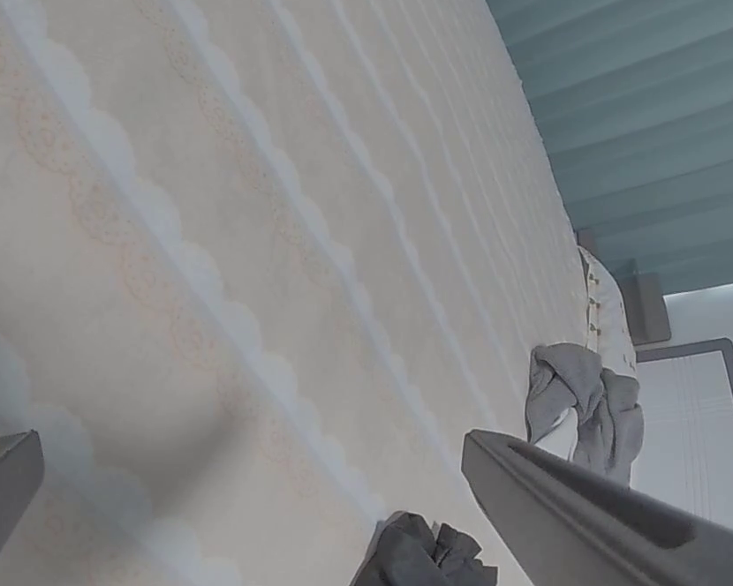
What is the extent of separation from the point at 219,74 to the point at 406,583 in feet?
0.88

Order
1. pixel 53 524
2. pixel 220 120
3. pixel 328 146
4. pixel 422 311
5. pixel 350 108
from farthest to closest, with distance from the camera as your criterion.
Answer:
1. pixel 422 311
2. pixel 350 108
3. pixel 328 146
4. pixel 220 120
5. pixel 53 524

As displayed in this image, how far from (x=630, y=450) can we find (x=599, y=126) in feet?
3.93

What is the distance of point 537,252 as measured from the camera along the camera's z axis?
2.523ft

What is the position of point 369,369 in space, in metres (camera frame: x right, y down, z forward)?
(0.002, 0.042, 0.259)

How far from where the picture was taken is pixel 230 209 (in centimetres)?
17.9

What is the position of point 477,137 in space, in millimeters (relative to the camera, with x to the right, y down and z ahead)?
(142, -187, 556)

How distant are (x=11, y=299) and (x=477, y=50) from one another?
0.78 m

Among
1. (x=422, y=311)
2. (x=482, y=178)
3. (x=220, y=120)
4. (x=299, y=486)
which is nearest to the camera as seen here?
(x=220, y=120)

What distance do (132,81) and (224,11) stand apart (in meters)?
0.08

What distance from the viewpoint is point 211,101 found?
0.574ft

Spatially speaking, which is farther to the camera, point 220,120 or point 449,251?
point 449,251

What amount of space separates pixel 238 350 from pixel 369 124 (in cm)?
18.9

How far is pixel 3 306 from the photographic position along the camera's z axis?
0.325 ft

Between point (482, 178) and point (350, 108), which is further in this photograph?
point (482, 178)

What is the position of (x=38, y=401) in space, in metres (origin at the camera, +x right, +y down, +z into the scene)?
(-0.088, 0.034, 0.106)

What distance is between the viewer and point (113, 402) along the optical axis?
5.01 inches

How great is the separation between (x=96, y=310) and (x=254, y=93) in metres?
0.13

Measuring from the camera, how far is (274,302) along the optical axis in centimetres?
19.7

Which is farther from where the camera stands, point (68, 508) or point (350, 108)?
point (350, 108)

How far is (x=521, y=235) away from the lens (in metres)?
0.68

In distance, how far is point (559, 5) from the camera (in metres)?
1.23

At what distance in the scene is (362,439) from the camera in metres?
0.25
